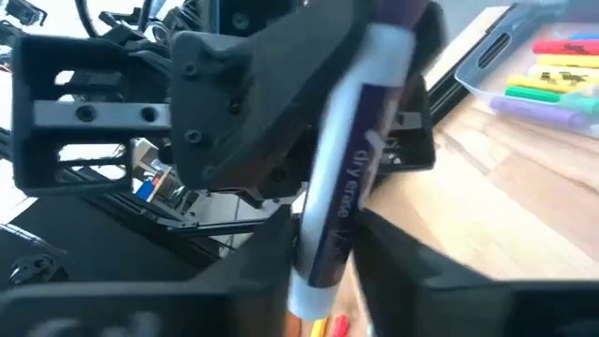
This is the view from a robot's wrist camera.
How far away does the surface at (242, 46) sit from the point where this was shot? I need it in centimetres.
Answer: about 10.5 centimetres
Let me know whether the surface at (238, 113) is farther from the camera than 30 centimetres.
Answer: no
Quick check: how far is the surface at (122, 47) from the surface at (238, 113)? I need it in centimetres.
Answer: about 6.0 centimetres
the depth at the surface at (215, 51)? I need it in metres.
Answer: about 0.114 metres
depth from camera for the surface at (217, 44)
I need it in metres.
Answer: about 0.116 metres
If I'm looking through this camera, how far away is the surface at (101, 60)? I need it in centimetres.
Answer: about 12.4 centimetres
